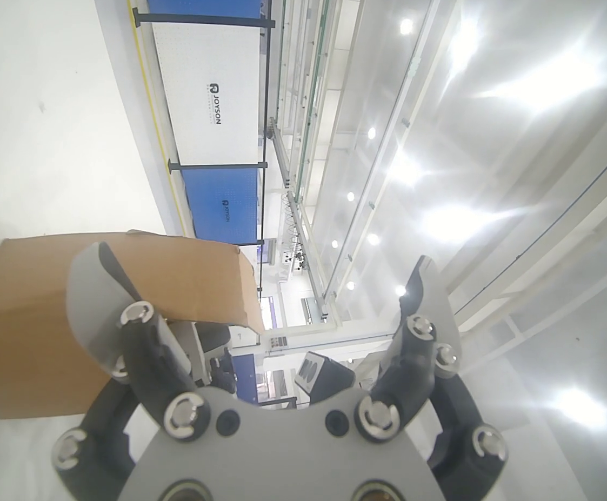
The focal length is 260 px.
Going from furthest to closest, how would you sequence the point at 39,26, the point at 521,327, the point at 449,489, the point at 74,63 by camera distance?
the point at 521,327 > the point at 74,63 > the point at 39,26 > the point at 449,489

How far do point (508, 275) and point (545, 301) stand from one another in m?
0.566

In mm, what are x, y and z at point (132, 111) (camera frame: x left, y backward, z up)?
(1448, -2017, 1180)

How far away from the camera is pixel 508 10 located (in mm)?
2790

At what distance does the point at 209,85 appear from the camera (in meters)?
2.464

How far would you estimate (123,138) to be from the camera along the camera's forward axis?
351 millimetres

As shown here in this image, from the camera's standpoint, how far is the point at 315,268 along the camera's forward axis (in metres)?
7.407

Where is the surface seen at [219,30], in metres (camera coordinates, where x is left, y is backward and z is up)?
(0.754, -2.156, 1.980)

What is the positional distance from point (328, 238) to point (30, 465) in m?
7.400

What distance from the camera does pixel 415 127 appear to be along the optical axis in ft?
14.882

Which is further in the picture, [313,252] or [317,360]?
[313,252]

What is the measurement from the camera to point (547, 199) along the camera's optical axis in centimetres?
321.4

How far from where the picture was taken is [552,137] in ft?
9.602

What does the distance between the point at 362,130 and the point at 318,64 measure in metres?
1.744

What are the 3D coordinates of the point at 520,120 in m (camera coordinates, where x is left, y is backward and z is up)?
(-2.700, -3.159, 1.607)

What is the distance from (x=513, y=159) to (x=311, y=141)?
13.558 feet

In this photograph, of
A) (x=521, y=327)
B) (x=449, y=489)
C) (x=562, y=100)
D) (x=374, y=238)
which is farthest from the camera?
(x=374, y=238)

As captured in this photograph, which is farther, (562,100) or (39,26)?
(562,100)

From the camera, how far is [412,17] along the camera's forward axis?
150.59 inches

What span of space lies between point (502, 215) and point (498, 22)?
2.458m

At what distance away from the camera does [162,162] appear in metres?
2.797

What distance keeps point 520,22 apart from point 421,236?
3439 mm

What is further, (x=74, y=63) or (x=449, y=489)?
(x=74, y=63)
